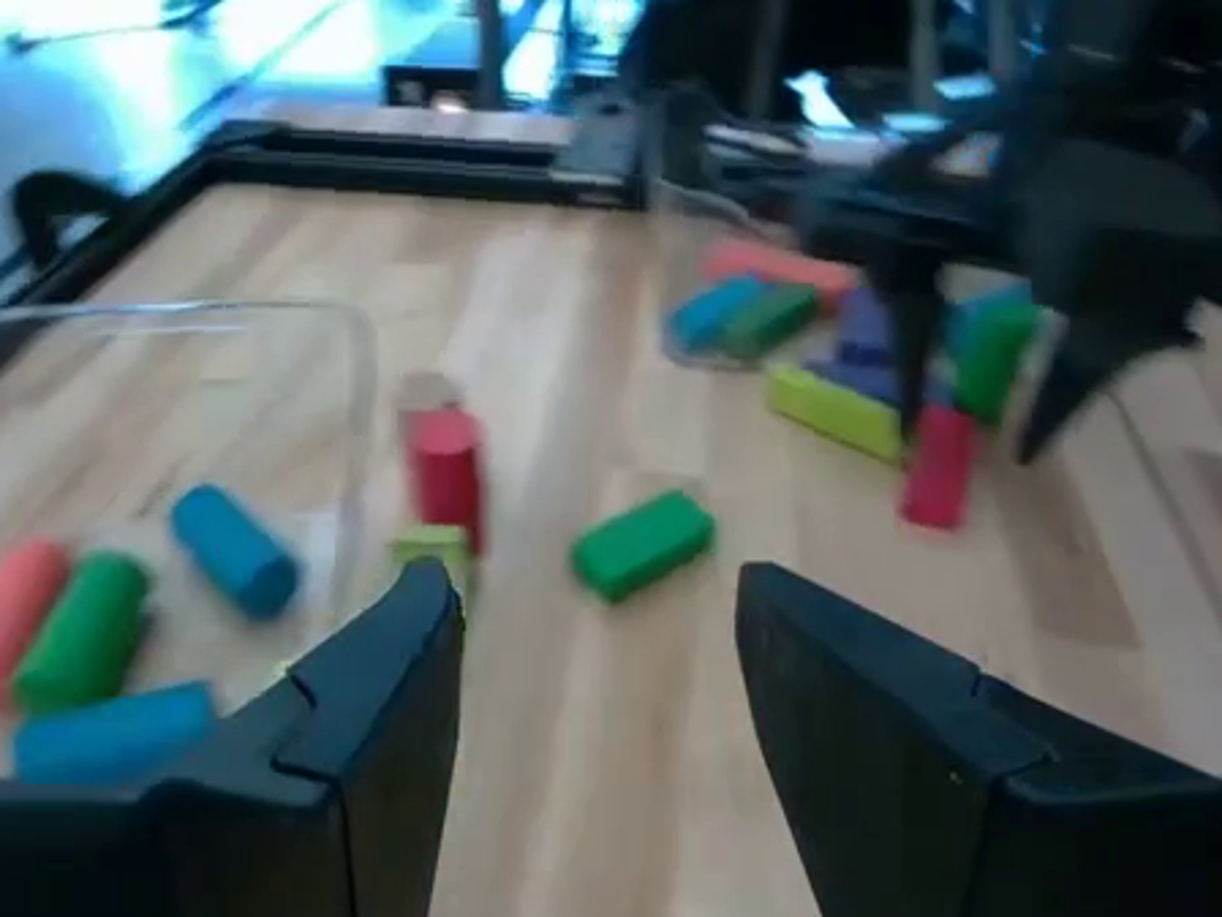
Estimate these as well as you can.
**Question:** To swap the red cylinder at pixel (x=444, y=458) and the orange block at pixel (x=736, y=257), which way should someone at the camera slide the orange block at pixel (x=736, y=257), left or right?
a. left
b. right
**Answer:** a

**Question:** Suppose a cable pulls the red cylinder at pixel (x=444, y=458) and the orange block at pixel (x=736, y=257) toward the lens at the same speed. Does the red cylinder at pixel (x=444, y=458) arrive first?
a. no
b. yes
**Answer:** b

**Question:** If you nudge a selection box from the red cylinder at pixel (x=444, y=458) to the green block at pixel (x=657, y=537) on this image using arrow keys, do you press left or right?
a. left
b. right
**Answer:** b

